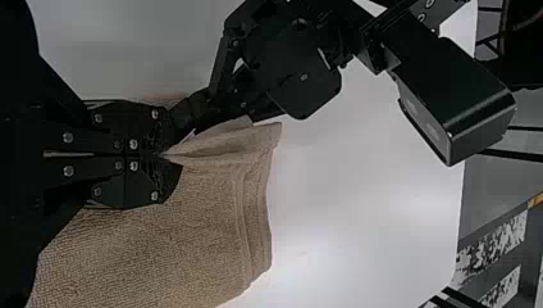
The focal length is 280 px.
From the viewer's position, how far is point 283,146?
0.329 meters

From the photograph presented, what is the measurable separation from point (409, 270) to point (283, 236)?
31.0 cm

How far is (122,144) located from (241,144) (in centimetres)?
9.5

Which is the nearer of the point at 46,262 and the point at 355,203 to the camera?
the point at 46,262

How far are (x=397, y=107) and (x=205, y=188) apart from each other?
0.330 m

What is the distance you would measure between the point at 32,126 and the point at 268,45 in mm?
117

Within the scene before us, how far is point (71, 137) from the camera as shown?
11.9cm

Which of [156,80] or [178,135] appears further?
[156,80]

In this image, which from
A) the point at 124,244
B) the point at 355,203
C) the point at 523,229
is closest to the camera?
the point at 124,244

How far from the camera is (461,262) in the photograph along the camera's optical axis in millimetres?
2567

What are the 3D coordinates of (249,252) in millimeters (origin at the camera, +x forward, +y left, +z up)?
(273, 26, -98)

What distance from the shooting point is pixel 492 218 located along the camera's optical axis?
2826 mm

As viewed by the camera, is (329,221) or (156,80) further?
(329,221)

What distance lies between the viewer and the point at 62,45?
0.685ft

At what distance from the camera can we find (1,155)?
0.094m

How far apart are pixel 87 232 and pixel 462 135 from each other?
0.240 metres

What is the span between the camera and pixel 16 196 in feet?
0.320

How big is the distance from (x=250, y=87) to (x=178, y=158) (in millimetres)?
74

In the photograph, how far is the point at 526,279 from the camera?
363.0 cm

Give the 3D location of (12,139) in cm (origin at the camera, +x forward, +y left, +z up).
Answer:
(9.5, 9.1, 0.5)

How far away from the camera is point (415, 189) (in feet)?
1.598

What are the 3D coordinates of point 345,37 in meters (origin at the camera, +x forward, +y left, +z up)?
(0.178, -0.045, 0.074)

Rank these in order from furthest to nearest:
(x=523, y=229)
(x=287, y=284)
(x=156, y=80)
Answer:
(x=523, y=229) → (x=287, y=284) → (x=156, y=80)
